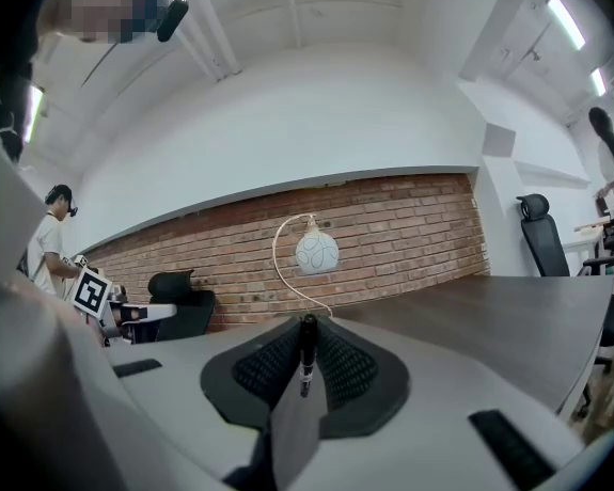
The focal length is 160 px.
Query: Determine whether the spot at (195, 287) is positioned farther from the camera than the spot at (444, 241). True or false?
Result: True
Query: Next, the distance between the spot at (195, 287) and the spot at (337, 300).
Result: Approx. 91 centimetres
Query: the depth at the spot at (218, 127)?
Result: Approx. 93 centimetres
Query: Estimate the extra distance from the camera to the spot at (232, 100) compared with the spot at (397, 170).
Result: Approx. 19 centimetres
